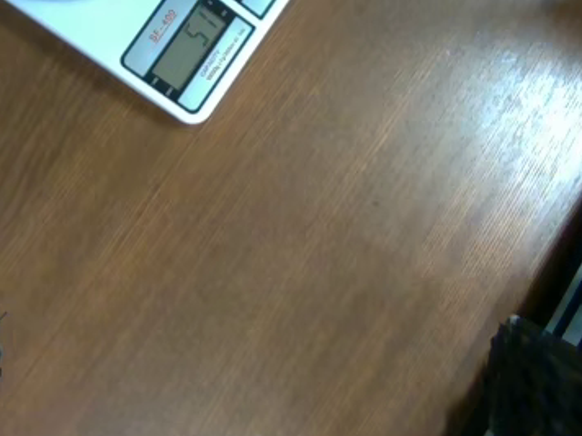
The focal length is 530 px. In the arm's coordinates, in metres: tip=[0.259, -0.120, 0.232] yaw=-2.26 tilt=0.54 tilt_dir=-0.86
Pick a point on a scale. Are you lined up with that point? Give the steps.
Scale: pixel (165, 12)
Spot straight below the gripper: (210, 234)
Gap right in the image ≈ -0.030 m
Gap up in the image ≈ 0.135 m
Image right, in the arm's axes = (cos(yaw), sin(yaw)) = (cos(-2.26), sin(-2.26)) = (-0.636, -0.772)
Image up, in the arm's axes = (-sin(yaw), cos(yaw)) = (0.772, -0.636)
Move = gap right · image right + gap up · image up = -0.030 · (-0.636, -0.772) + 0.135 · (0.772, -0.636) = (0.123, -0.063) m
Target = tip + move = (0.259, -0.120) + (0.123, -0.063) = (0.382, -0.183) m
Distance to move = √(0.123² + (-0.063)²) = 0.138 m
Lined up (within 0.02 m)? 0.138 ≥ 0.02, so no
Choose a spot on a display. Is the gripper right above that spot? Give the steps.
Display: pixel (177, 64)
Spot straight below the gripper: (210, 234)
Gap right in the image ≈ -0.023 m
Gap up in the image ≈ 0.104 m
Image right, in the arm's axes = (cos(yaw), sin(yaw)) = (cos(-2.26), sin(-2.26)) = (-0.636, -0.772)
Image up, in the arm's axes = (-sin(yaw), cos(yaw)) = (0.772, -0.636)
Move = gap right · image right + gap up · image up = -0.023 · (-0.636, -0.772) + 0.104 · (0.772, -0.636) = (0.095, -0.048) m
Target = tip + move = (0.259, -0.120) + (0.095, -0.048) = (0.354, -0.168) m
Distance to move = √(0.095² + (-0.048)²) = 0.106 m
Lined up (within 0.02 m)? 0.106 ≥ 0.02, so no
